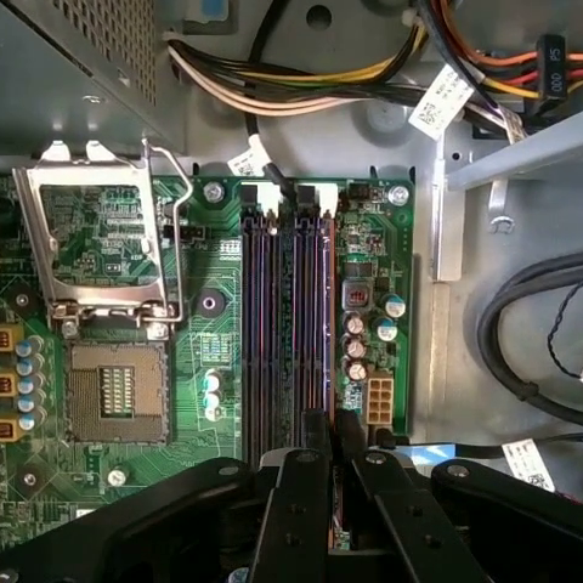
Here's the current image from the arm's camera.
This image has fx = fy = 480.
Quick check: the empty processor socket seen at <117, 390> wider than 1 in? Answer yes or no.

Yes

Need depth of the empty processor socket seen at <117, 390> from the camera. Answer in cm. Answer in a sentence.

From the lens, the empty processor socket seen at <117, 390> is about 19.3 cm away.

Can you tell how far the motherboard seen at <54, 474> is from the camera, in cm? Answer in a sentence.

The distance between the lens and the motherboard seen at <54, 474> is 19.7 cm.

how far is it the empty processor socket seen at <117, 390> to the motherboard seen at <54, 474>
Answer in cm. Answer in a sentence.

Between the empty processor socket seen at <117, 390> and the motherboard seen at <54, 474>, the distance is 4.6 cm.

